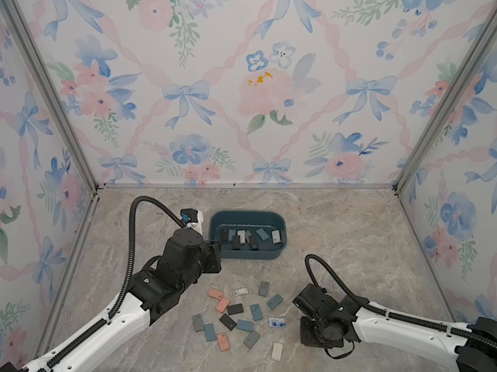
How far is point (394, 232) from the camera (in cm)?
109.8
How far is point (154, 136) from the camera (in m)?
1.094
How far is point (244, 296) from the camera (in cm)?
94.6
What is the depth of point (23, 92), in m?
0.867
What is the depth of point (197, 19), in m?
0.827
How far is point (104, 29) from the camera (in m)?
0.839
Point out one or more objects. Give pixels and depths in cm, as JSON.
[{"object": "grey eraser", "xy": [198, 322], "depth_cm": 89.8}, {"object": "blue eraser", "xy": [256, 311], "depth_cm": 91.5}, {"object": "grey-green eraser bottom", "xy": [253, 337], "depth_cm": 87.0}, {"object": "teal eraser", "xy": [248, 326], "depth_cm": 89.1}, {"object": "black eraser", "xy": [228, 322], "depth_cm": 89.3}, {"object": "pink eraser", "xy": [219, 294], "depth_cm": 94.5}]
